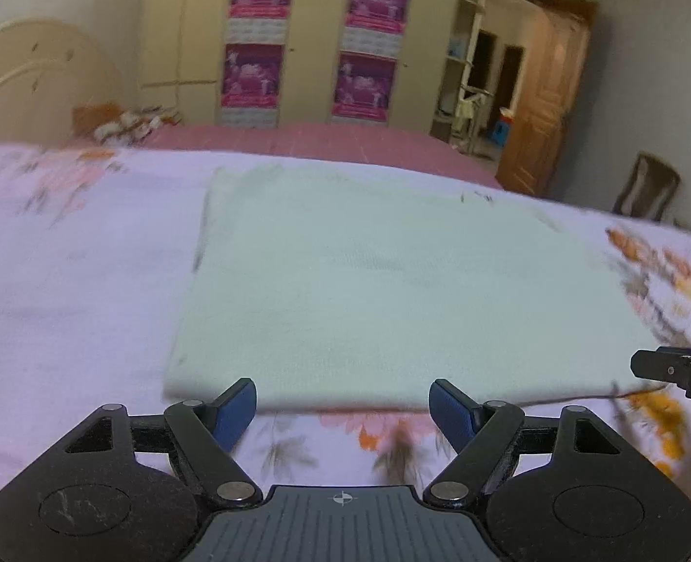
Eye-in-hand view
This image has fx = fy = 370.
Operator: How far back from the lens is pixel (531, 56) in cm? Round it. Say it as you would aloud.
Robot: Two hundred sixty-four centimetres
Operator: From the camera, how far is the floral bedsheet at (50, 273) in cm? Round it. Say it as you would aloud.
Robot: Twenty-one centimetres
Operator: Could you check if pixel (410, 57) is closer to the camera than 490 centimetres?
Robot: Yes
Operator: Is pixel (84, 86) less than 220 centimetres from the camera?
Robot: Yes
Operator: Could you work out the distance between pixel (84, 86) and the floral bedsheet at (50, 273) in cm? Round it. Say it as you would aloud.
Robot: One hundred seventy-three centimetres
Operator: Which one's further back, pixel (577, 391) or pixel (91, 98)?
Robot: Pixel (91, 98)
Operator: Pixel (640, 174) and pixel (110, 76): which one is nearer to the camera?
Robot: Pixel (110, 76)
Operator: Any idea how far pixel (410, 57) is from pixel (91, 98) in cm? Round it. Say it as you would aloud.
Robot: One hundred ninety-five centimetres
